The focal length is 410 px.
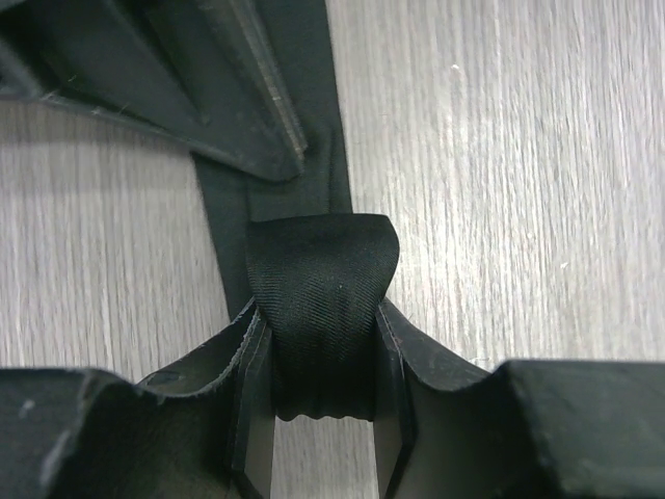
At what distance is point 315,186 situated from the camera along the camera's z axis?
164 millimetres

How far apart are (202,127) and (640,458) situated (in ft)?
0.436

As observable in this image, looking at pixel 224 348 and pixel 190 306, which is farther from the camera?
pixel 190 306

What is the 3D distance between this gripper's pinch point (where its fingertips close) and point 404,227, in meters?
0.045

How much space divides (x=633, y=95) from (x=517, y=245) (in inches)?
3.12

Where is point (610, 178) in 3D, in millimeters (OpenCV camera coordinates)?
(114, -30, 166)

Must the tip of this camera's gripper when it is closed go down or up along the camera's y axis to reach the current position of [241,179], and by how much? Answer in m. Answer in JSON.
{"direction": "up", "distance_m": 0.047}

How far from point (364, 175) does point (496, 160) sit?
0.054 meters

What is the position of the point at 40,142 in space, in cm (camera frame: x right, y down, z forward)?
(-12.0, -4.4, 16.5)

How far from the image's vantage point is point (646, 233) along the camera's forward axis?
0.166 metres

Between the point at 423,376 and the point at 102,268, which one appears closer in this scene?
the point at 423,376

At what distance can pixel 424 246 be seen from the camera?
6.49 inches

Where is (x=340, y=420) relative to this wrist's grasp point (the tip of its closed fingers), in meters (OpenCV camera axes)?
(0.006, 0.049, 0.014)

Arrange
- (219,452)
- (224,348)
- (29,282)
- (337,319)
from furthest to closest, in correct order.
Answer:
(29,282) > (337,319) > (224,348) > (219,452)

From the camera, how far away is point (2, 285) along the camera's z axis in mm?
163

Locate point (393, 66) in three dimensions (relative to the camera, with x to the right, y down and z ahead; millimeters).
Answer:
(24, -76, 166)

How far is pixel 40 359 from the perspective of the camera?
16.2 centimetres

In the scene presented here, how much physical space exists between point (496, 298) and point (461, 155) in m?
0.060

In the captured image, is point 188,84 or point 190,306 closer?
point 188,84

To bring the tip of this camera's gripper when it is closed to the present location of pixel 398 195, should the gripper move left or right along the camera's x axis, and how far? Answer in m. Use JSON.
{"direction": "right", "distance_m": 0.030}

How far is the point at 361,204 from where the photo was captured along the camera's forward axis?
6.49 inches

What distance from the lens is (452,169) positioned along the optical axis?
0.165 meters

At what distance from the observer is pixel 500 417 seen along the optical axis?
0.137ft

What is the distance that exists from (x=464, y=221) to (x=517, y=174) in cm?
2.9

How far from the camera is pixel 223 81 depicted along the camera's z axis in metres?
0.121

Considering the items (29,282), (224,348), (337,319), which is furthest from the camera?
(29,282)

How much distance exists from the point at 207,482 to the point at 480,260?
13.1 cm
